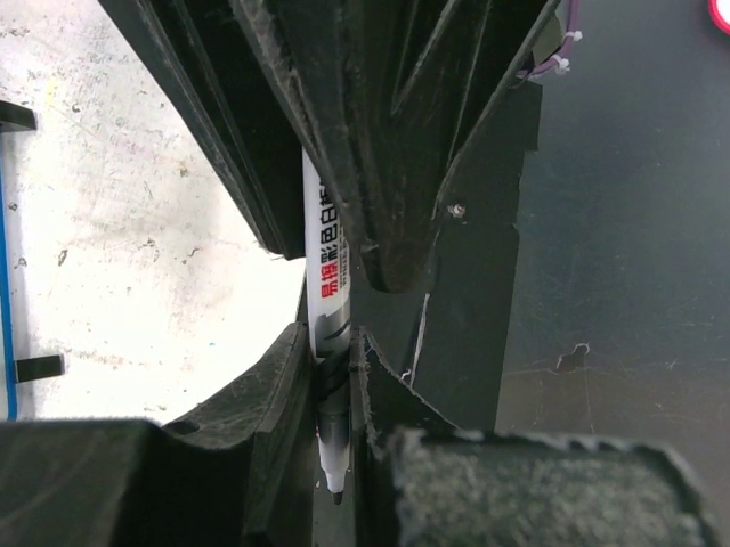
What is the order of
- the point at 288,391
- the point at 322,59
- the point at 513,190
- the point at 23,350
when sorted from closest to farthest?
the point at 322,59 < the point at 288,391 < the point at 23,350 < the point at 513,190

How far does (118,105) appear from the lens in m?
0.334

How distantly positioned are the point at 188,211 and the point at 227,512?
31.1 cm

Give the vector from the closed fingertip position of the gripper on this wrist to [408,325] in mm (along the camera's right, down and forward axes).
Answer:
(42, 19, 214)

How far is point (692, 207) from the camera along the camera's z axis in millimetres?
456

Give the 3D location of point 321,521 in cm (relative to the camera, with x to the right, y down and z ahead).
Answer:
(-2.9, 16.3, 32.0)

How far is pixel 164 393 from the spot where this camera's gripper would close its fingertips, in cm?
21.1

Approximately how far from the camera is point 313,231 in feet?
0.355

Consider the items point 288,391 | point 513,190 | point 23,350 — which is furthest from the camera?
point 513,190

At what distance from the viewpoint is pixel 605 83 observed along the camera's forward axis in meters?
0.451

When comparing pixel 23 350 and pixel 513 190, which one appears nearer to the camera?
pixel 23 350

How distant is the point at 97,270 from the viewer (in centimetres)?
31.4

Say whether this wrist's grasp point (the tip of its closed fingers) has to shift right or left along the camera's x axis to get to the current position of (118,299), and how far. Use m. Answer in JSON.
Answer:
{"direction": "left", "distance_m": 0.150}

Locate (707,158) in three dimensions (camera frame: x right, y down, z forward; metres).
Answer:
(0.322, -0.108, 0.471)

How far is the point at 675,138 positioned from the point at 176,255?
451mm

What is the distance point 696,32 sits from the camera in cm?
49.3

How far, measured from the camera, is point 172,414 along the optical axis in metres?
0.312

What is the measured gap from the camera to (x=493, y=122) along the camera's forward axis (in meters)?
0.411

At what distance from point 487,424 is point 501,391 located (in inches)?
1.06

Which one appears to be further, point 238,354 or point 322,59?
point 238,354

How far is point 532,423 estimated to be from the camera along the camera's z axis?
1.240 ft

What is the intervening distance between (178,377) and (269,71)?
11.20 inches

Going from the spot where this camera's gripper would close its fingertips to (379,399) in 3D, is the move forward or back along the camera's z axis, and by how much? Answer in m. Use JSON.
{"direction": "back", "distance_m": 0.061}

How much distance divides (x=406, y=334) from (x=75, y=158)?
0.843 feet

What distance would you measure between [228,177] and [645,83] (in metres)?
0.490

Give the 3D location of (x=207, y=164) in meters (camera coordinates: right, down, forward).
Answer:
(-0.111, -0.077, 0.344)

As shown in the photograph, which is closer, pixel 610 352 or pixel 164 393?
pixel 164 393
